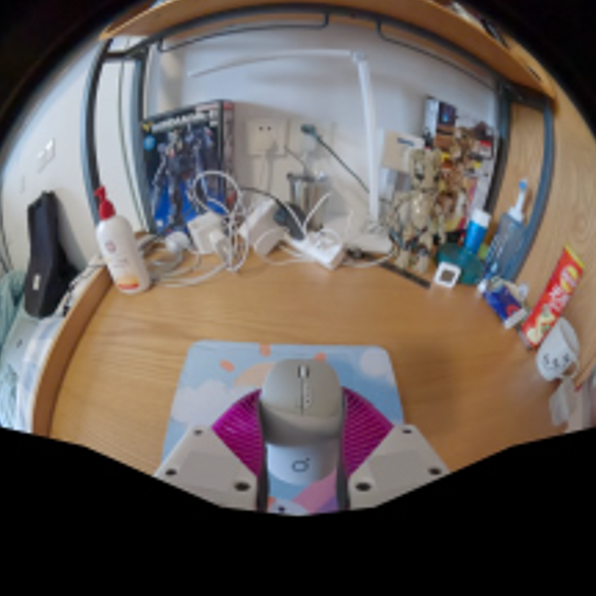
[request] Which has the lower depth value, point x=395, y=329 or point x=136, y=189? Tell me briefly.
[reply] Looks like point x=395, y=329.
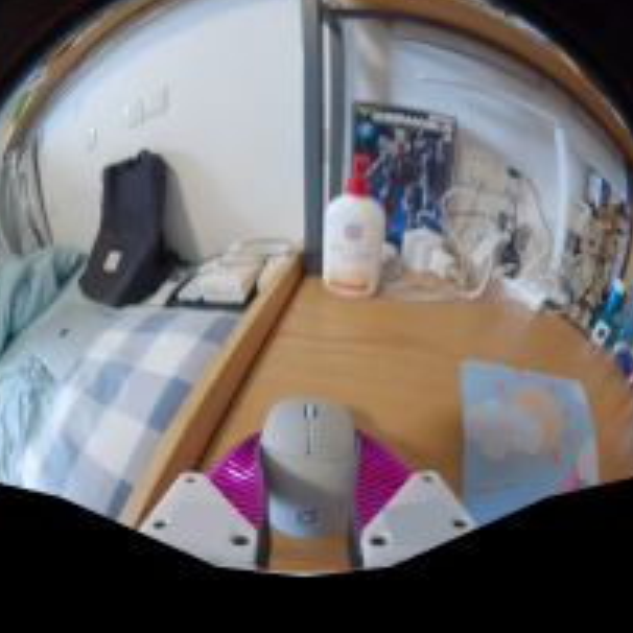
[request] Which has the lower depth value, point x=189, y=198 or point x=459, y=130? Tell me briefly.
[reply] Looks like point x=459, y=130.
